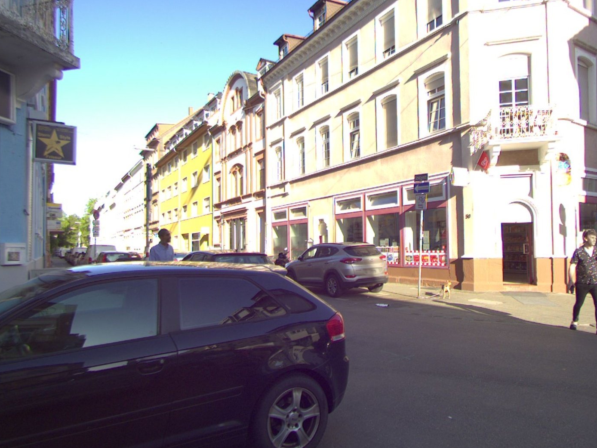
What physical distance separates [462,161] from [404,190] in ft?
8.80

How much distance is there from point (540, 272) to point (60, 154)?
1300 centimetres

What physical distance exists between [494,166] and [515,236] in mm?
6542

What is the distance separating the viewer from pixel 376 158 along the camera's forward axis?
17588mm

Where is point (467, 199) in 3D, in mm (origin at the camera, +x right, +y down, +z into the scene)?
(5404, -750, 13610)

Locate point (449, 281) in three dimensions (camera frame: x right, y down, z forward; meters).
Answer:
(4.34, 1.60, 12.20)

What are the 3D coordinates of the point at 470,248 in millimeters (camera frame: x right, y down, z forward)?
(5465, 740, 13533)

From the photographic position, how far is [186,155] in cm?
4233

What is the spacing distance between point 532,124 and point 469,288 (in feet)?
16.6

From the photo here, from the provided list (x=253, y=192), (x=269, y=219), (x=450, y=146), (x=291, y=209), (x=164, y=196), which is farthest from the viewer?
(x=164, y=196)

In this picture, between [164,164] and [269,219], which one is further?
[164,164]

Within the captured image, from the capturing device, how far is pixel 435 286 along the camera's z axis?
46.3ft

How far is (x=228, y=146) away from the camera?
32.4 meters

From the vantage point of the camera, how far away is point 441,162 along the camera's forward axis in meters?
14.7

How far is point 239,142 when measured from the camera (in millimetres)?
30832

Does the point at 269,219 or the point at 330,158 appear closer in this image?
the point at 330,158

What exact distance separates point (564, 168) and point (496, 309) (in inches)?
223

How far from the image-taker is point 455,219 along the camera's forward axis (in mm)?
14093

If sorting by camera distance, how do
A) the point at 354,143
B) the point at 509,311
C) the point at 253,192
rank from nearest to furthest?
the point at 509,311
the point at 354,143
the point at 253,192

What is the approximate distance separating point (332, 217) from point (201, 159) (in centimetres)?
2128

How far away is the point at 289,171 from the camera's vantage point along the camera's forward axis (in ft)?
78.5

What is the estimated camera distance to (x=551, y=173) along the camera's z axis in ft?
42.2

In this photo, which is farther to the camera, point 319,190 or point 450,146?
point 319,190
